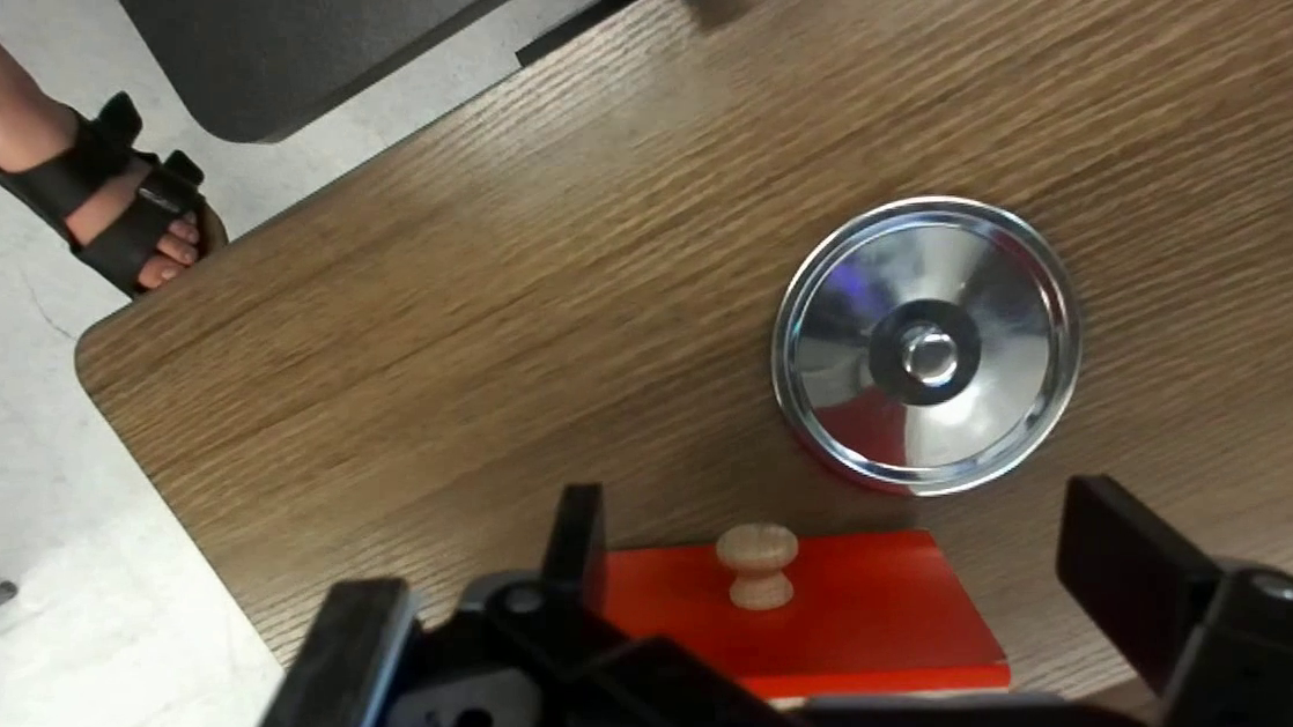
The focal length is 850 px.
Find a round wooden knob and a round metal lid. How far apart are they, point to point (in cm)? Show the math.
Round wooden knob: pixel (758, 544), depth ≈ 24.7 cm
Round metal lid: pixel (928, 350), depth ≈ 25.3 cm
Offset across the image ≈ 7.7 cm
Depth offset = 25.3 - 24.7 = 0.6 cm
Distance = sqrt(offset across the image^2 + depth offset^2) = sqrt(7.7^2 + 0.6^2) = 7.7 cm
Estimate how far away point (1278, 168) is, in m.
0.240
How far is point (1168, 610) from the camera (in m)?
0.128
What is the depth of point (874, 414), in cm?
26.3
